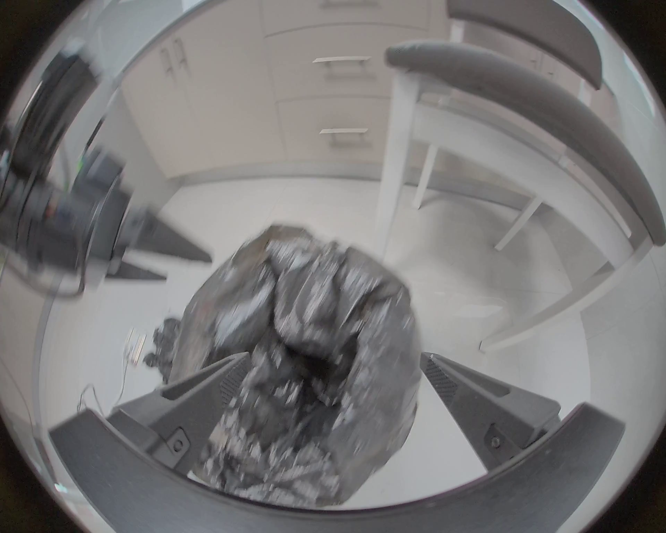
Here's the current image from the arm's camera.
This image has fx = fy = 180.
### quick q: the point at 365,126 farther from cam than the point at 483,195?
No.

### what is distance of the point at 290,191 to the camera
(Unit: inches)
27.4 in.

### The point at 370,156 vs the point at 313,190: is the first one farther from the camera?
No.

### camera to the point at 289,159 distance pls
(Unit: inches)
24.9 in.

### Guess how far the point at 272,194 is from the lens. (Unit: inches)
27.4 in.

